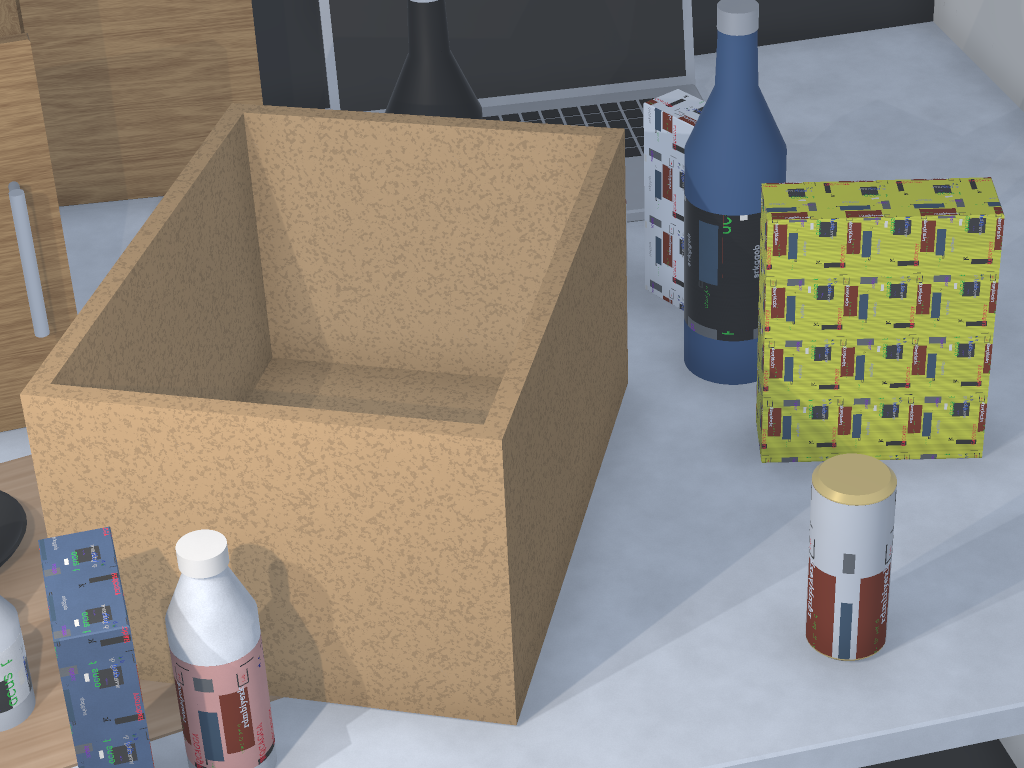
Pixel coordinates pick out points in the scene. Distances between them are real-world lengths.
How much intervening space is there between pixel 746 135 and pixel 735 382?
20.9 cm

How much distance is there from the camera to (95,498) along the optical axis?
4.532 ft

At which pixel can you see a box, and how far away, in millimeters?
[876,318], 1568 millimeters

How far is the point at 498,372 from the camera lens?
5.699 feet

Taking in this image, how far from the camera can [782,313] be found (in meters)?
1.567

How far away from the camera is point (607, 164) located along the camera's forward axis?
156.6 centimetres

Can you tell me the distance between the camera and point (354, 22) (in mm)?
2076

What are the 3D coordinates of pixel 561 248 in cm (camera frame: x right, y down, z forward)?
(3.3, -9.0, 147.0)

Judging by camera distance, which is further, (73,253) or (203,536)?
(73,253)

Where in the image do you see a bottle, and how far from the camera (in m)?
[218, 660], 1.313 m

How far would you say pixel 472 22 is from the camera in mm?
2093

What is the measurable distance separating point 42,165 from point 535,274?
0.372m

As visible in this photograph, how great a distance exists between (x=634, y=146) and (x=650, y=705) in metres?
0.751

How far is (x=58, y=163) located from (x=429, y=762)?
820 mm

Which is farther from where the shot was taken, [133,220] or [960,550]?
[133,220]

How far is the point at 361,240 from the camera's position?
5.570 feet

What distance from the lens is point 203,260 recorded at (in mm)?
1602

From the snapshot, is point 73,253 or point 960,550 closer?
point 960,550

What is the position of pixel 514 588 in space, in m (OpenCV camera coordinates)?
(0.002, 0.125, 1.363)
